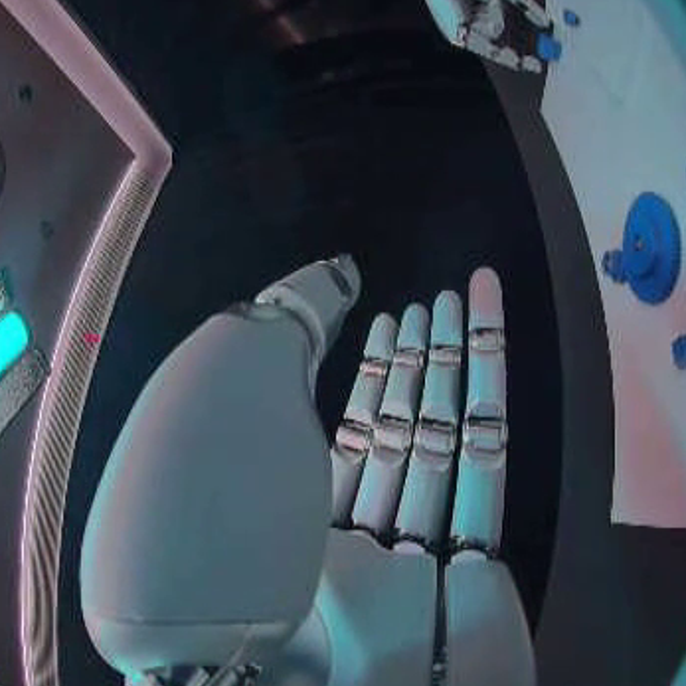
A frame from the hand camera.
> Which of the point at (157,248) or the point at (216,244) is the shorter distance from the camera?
point at (216,244)
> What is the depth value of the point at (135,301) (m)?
1.12
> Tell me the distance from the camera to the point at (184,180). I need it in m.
1.40
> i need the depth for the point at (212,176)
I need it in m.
1.28
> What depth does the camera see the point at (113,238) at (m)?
1.23
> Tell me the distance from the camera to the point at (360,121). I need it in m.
1.08
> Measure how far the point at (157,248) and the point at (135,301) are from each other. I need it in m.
0.28
